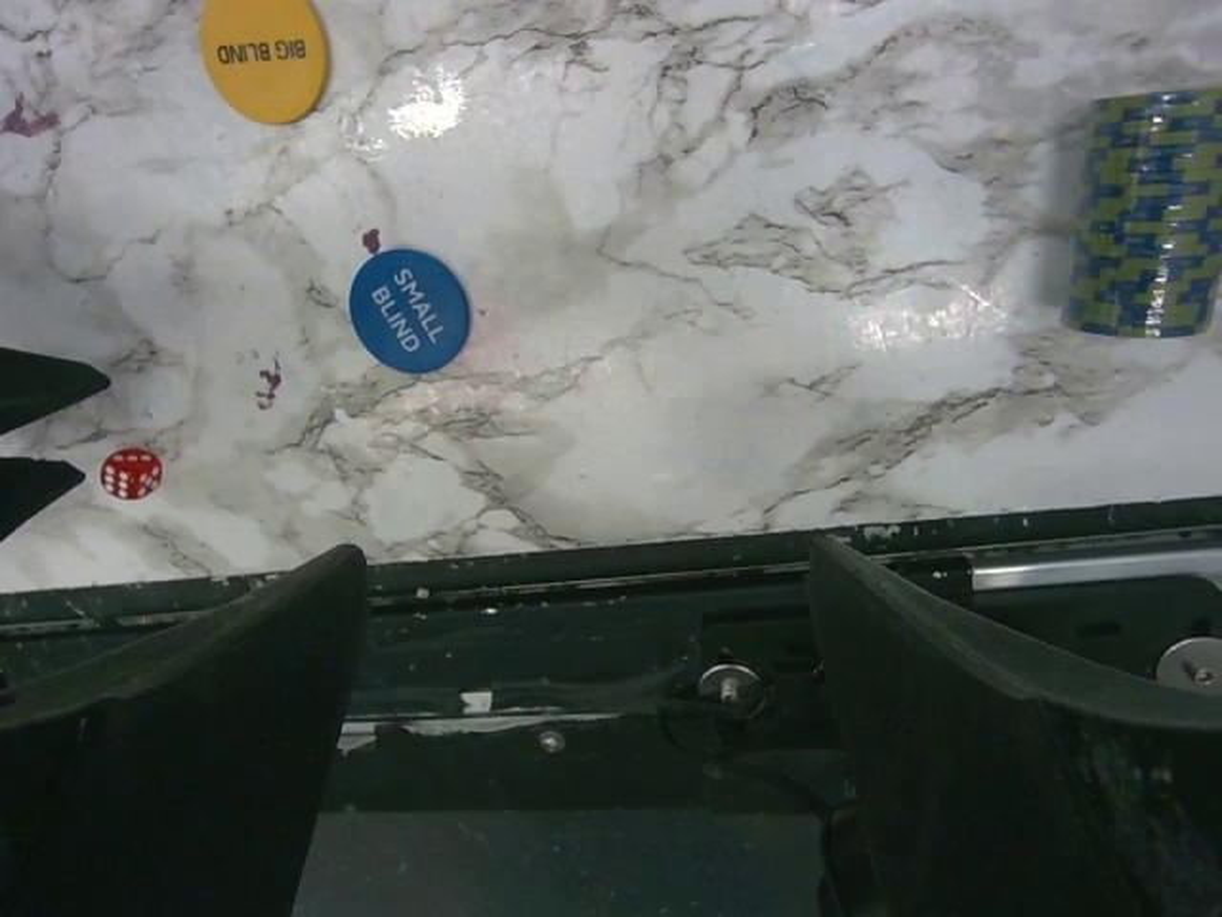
[request] Can you estimate how wide the blue disc at column 409, row 304 actually is, in cm? Roughly is fine. Tell me briefly.
[reply] About 5 cm across.
[request] What's the range from the camera to the blue disc at column 409, row 304, in cm? Roughly is fine. Tell me briefly.
[reply] 29 cm.
[request] Camera distance of the yellow disc at column 264, row 46, in cm? Roughly is fine. Answer in a sentence.
[reply] Its depth is about 26 cm.
[request] How much distance separates the camera from the red die at column 134, row 469, in cm? Roughly is fine. Answer in a sentence.
[reply] The depth is 34 cm.
